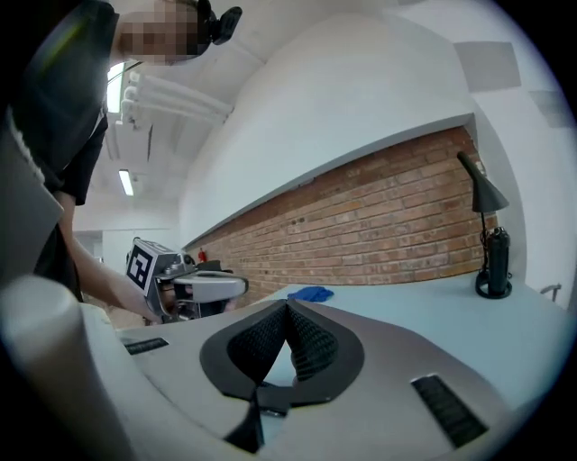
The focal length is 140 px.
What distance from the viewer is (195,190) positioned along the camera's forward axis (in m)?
2.016

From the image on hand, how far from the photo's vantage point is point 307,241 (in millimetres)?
863

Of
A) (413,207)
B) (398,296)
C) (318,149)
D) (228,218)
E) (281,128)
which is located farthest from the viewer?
(228,218)

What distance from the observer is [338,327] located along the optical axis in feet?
0.214

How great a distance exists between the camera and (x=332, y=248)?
75.9 cm

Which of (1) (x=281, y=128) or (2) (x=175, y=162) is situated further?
(2) (x=175, y=162)

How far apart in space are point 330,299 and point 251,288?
0.962 metres

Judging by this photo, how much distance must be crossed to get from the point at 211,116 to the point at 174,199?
2664 mm

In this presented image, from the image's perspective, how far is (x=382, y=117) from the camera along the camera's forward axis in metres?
0.428

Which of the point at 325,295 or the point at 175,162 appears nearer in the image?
the point at 325,295

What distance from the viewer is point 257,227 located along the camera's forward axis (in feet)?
3.904

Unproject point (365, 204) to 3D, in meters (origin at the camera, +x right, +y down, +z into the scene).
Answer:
(0.391, -0.122, 0.636)

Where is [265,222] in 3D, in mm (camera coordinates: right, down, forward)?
(-194, -49, 1116)

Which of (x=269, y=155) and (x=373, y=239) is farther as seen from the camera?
(x=269, y=155)

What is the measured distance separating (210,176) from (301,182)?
1.365 meters

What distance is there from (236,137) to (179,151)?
1.651 m

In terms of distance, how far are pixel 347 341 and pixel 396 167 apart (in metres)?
0.767

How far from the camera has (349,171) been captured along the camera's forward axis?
2.223ft

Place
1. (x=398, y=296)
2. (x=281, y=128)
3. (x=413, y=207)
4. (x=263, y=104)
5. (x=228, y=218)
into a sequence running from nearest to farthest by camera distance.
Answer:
(x=398, y=296)
(x=413, y=207)
(x=281, y=128)
(x=263, y=104)
(x=228, y=218)

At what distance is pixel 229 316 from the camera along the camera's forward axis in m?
0.076

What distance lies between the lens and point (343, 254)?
0.719 meters

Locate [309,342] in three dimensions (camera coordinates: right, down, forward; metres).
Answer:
(0.014, 0.075, 0.074)

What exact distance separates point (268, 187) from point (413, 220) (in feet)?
2.776
